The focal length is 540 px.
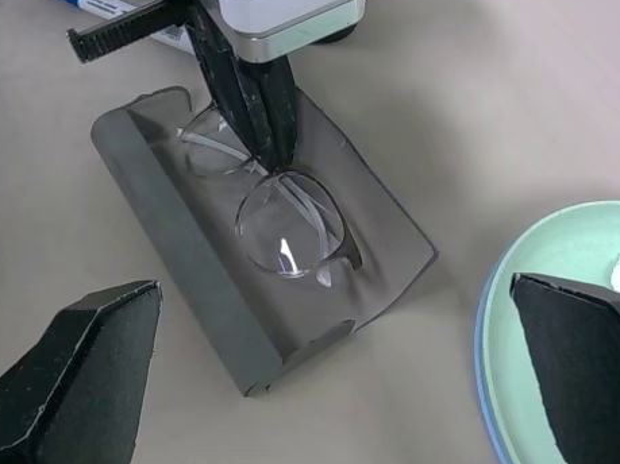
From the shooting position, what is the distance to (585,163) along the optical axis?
1.031ft

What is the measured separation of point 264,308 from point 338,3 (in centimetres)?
14.1

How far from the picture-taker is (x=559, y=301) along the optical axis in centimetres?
8.9

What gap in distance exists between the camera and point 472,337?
0.823 ft

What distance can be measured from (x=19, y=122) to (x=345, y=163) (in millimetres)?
165

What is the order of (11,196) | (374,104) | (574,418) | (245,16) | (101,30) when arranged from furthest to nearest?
(374,104), (11,196), (101,30), (245,16), (574,418)

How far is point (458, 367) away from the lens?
24.4cm

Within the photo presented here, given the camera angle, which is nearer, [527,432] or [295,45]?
[295,45]

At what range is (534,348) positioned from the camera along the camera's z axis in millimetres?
99

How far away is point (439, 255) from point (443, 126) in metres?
0.083

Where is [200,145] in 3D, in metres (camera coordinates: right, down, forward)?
(-0.055, -0.044, 0.266)

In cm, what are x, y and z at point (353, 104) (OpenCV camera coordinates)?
(2.4, -7.2, 30.7)

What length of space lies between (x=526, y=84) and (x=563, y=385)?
290 millimetres

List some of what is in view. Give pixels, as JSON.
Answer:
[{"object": "glasses", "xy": [285, 223]}]

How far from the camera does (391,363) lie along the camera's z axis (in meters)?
0.241

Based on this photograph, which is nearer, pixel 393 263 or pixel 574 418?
pixel 574 418

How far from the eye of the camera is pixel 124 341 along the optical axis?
0.084 m

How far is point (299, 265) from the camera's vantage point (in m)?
0.252
